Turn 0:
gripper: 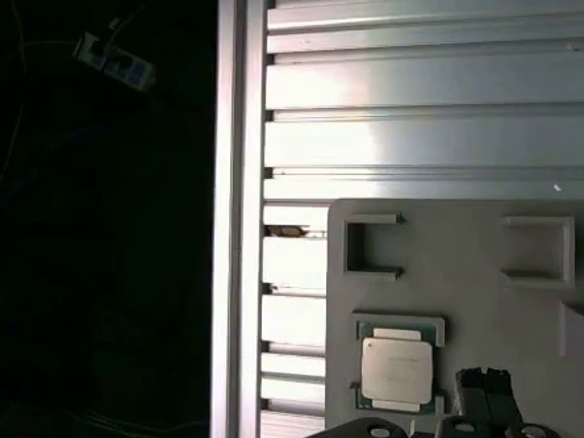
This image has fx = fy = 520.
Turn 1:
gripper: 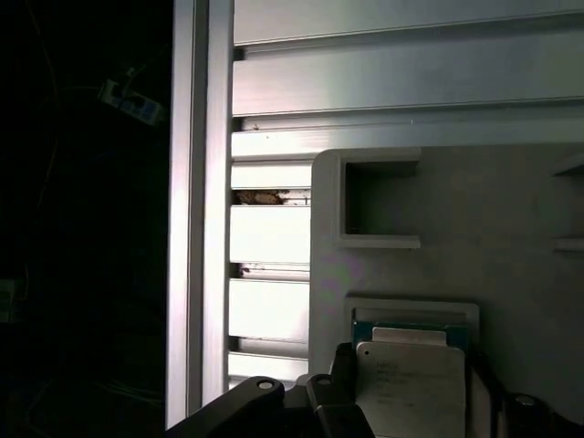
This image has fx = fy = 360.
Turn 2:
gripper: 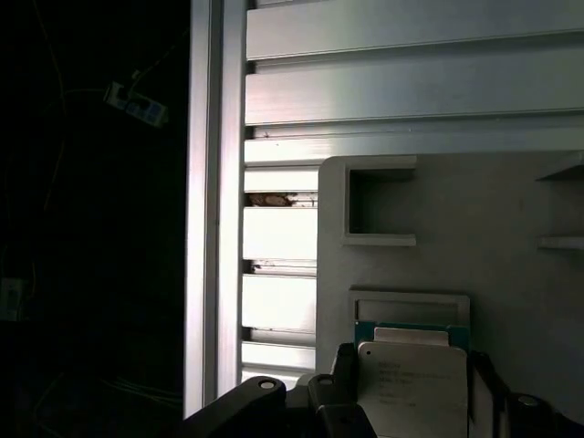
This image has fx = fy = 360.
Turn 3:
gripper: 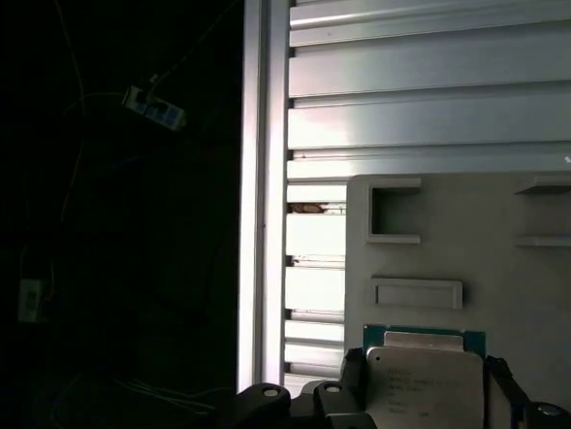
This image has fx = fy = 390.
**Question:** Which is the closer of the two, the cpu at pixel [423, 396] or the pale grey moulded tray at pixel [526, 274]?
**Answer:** cpu

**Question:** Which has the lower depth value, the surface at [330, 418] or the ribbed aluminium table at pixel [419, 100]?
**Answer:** surface at [330, 418]

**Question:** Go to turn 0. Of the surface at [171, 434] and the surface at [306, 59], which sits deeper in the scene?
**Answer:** surface at [171, 434]

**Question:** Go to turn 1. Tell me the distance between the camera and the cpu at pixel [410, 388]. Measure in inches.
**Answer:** 5.7

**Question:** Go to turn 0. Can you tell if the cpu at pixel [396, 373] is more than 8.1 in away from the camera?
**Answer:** Yes.

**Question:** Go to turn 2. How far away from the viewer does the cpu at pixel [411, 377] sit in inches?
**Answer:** 5.7

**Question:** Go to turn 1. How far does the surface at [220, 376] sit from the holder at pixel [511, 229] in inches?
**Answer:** 6.4

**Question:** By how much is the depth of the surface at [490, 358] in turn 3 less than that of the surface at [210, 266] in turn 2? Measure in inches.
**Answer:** 2.9

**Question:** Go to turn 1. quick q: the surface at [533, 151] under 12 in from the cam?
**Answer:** Yes.

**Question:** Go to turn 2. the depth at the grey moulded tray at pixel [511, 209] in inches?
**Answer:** 6.9

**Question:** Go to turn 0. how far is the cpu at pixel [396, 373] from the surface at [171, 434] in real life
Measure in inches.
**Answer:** 42.6

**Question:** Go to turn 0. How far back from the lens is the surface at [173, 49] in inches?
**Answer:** 48.9

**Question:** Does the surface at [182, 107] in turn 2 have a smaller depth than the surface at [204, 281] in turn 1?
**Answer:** No.

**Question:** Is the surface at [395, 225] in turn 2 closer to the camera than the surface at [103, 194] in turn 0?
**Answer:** Yes.

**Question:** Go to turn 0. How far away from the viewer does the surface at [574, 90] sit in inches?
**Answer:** 12.0

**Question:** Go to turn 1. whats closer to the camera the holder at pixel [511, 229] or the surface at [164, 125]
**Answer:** holder at pixel [511, 229]

